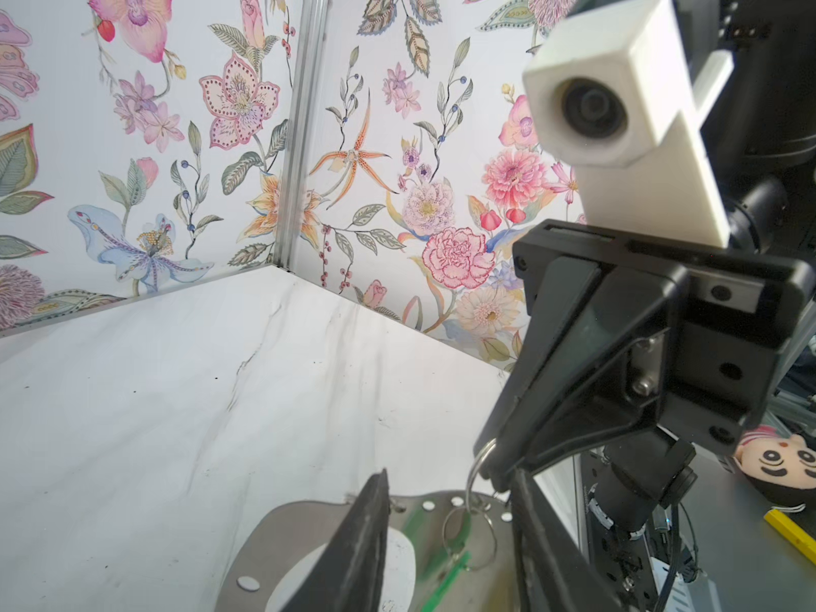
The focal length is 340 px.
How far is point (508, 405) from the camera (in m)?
0.11
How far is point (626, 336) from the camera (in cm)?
11.0
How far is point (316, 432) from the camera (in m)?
0.42
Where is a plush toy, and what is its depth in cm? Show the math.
Pixel: (797, 477)
Endpoints: (767, 498), (804, 440)
Size in pixels = sqrt((804 - 767)^2 + (498 - 440)^2) = 69 px
Real size: about 11.3 cm
Distance from the camera = focal length * real size / size in pixels = 340 * 11.3 / 69 = 55.7 cm
